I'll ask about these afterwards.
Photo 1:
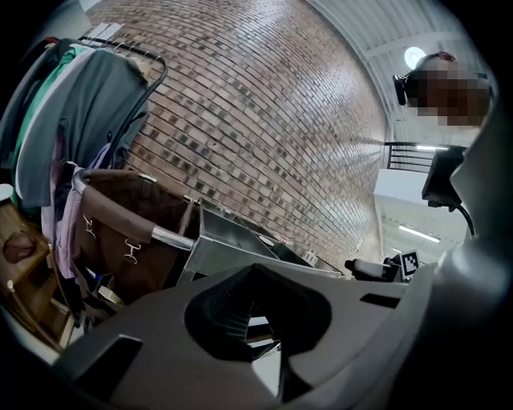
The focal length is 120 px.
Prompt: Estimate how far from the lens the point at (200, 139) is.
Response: The depth is 59 cm.

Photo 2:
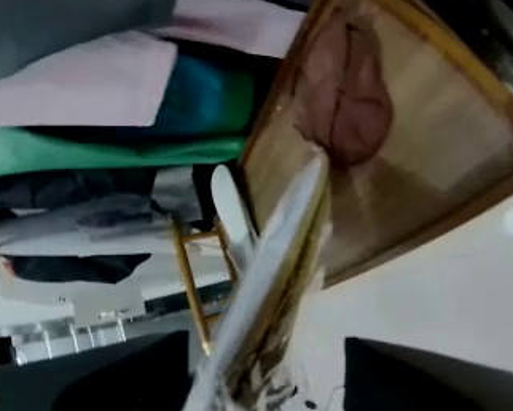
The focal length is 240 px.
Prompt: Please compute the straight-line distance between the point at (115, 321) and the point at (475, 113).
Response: I get 158 cm.

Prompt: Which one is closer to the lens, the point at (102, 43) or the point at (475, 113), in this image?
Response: The point at (475, 113) is in front.

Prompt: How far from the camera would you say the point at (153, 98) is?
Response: The camera is 22 cm from the point at (153, 98).

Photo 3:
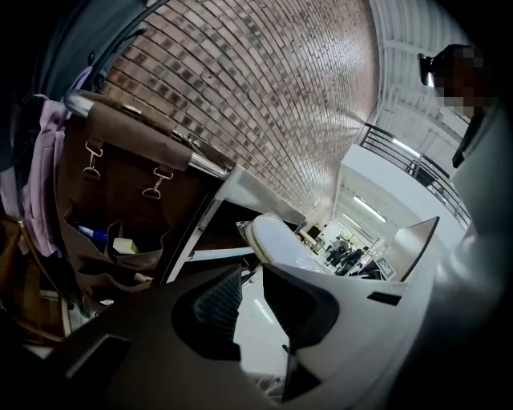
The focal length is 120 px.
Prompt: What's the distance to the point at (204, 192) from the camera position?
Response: Roughly 24 cm from the viewpoint.

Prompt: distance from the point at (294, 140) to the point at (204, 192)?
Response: That's roughly 107 cm.

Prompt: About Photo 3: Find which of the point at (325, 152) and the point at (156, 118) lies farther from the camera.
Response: Looks like the point at (325, 152).

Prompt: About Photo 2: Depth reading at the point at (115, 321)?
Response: 117 cm or so.

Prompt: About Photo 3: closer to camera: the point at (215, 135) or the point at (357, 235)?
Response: That would be the point at (215, 135).

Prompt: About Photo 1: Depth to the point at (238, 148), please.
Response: Maybe 68 cm.

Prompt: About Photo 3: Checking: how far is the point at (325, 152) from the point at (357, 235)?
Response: Just about 636 cm.

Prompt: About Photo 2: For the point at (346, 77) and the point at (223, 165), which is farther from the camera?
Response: The farther one is the point at (223, 165).

